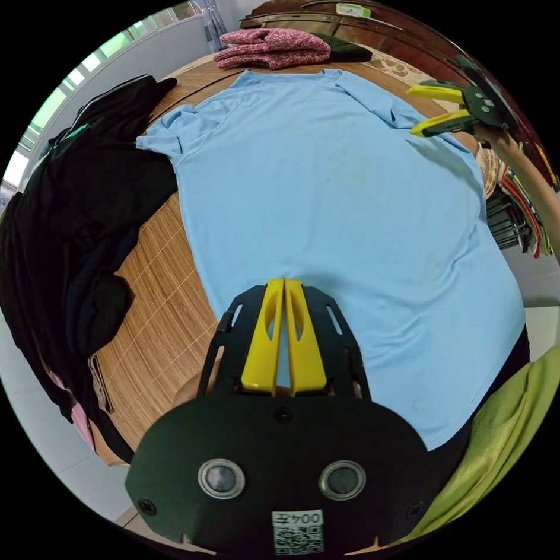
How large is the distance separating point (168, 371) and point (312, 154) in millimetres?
349

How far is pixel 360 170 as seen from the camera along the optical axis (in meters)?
0.18

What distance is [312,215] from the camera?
0.18 m

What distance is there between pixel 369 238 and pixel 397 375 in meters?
0.17

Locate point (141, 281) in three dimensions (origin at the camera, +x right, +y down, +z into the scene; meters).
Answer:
(-0.202, 0.001, 0.195)

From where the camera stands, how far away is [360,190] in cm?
17.6

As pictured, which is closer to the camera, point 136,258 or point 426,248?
point 426,248

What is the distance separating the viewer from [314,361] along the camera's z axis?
0.222ft

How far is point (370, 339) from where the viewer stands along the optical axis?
0.16 meters

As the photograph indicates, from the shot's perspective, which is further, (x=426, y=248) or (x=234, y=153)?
(x=234, y=153)

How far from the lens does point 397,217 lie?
0.549 feet

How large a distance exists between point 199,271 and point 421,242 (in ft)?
0.91

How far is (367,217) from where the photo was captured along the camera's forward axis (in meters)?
0.17

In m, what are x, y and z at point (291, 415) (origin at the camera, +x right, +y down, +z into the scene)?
(0.004, 0.045, 0.044)

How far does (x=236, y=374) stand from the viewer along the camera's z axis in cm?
6.2

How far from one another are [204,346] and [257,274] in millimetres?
106

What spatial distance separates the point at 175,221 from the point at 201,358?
185 millimetres

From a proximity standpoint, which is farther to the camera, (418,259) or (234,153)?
(234,153)

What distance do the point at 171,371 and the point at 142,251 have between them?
17.9 cm

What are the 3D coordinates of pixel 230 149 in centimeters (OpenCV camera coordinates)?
(-7.4, -19.4, 19.9)

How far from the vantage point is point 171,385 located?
17.0 centimetres
